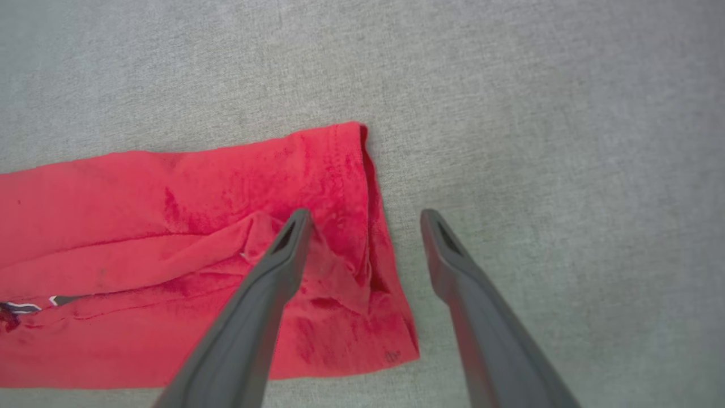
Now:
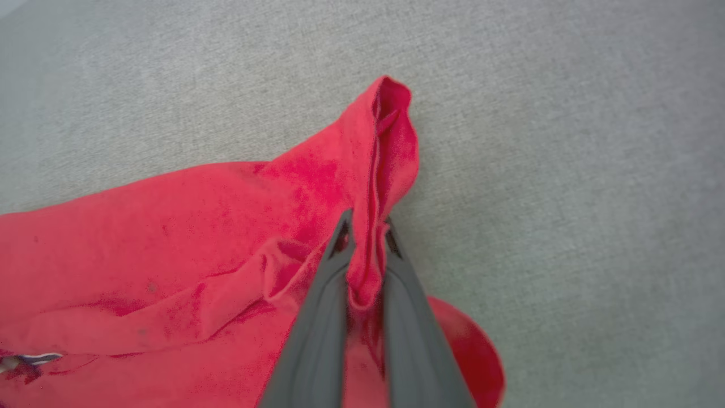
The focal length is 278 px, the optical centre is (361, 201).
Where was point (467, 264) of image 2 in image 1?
[569, 235]
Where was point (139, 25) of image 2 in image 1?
out of view
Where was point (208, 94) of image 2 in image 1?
[296, 36]
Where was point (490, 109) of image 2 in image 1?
[607, 78]
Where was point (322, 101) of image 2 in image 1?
[425, 53]
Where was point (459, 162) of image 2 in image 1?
[571, 130]
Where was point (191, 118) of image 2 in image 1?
[277, 61]
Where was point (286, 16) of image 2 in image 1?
out of view
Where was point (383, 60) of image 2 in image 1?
[495, 15]
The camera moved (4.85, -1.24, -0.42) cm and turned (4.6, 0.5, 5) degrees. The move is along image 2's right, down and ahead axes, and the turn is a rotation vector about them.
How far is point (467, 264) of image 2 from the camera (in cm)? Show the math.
In image 1: (569, 235)
Lens distortion: small
With the camera's turn undone = (569, 235) rotated by (-4.6, -0.5, -5) degrees = (571, 239)
Parallax in x = 571 - 467 = 104 px
Pixels from centre = 571 - 361 = 210 px
Depth = (focal length · move right - pixels from centre · move ahead) / parallax = (278 · 4.85 - 210 · (-0.42)) / 104 = (1348.3 - (-88.2)) / 104 = 1436.5 / 104 = 13.8 cm
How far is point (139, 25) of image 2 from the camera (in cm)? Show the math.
In image 1: out of view, so can't triangulate
Depth by eye ≈ 20.2 cm
